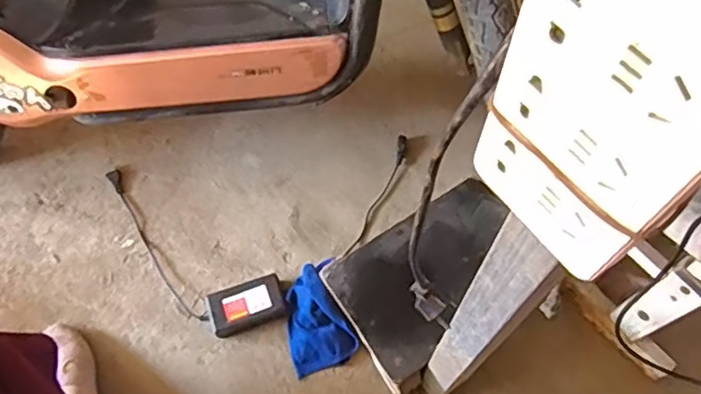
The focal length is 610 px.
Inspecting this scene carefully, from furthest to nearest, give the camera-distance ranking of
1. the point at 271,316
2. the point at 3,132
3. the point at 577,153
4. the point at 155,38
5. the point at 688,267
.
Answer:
the point at 3,132 → the point at 271,316 → the point at 155,38 → the point at 688,267 → the point at 577,153

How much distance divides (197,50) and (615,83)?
690 mm

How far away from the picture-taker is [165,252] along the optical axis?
981 mm

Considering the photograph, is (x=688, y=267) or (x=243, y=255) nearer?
(x=688, y=267)

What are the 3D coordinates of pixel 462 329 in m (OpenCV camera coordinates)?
(0.105, 0.124, 0.567)

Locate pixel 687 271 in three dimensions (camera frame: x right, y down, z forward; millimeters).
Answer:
(396, 88, 711)

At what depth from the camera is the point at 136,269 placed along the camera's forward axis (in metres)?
0.972

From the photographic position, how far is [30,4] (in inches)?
30.73

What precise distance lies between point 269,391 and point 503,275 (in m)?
0.579

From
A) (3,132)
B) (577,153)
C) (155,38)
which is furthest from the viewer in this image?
(3,132)

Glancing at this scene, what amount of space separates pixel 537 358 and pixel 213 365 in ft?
1.619

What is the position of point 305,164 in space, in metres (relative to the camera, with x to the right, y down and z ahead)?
(-0.079, -0.057, 1.063)

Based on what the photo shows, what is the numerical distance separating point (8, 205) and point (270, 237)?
44.6 cm

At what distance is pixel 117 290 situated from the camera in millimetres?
958

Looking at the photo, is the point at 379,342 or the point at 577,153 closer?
the point at 577,153

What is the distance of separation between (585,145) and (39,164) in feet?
3.440

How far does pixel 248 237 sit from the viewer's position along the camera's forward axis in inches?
39.04

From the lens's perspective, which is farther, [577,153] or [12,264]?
[12,264]

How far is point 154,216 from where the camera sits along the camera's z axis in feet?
3.301

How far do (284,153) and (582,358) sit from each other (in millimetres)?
589

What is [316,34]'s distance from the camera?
0.787m

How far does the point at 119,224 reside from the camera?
1.004m

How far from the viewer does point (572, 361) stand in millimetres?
919
